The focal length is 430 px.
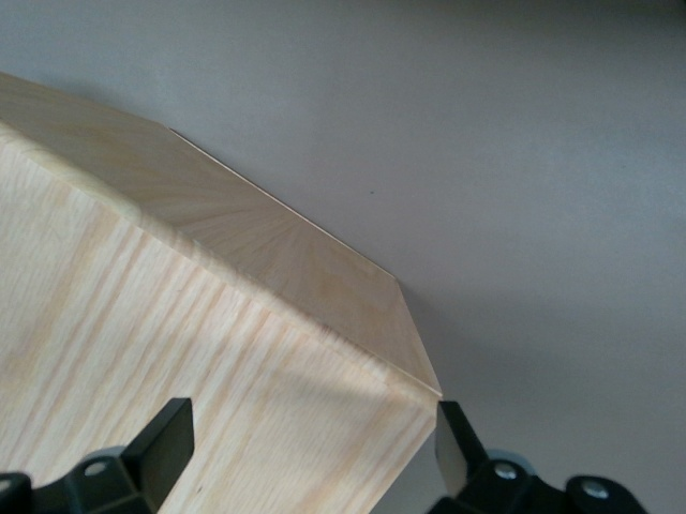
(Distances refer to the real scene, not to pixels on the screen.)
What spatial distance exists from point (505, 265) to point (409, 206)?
0.378ft

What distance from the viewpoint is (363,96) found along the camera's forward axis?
41.2 centimetres

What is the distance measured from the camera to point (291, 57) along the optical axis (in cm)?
40.7

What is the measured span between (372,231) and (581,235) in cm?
21.0

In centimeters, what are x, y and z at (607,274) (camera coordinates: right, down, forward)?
(26.3, 2.1, 43.7)

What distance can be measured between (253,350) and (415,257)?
0.914ft

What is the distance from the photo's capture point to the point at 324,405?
0.615 ft

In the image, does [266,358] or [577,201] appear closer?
[266,358]

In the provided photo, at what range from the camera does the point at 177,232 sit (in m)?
0.180

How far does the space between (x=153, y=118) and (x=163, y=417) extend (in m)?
0.380

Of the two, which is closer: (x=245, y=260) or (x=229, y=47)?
(x=245, y=260)

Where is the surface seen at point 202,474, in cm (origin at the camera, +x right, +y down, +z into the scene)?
(-6.8, 10.2, 19.8)

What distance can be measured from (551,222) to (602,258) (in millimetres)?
66

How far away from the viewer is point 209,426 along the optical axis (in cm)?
19.3

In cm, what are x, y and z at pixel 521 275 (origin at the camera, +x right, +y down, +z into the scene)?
(17.6, 2.2, 43.7)

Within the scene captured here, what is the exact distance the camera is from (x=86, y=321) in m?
0.193

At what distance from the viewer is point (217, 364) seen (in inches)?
7.39

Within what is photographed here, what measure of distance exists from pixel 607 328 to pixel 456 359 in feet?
0.521

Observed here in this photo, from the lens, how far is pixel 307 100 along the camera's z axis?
1.358ft

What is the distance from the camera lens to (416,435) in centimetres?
19.2

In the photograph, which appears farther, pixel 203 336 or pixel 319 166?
pixel 319 166
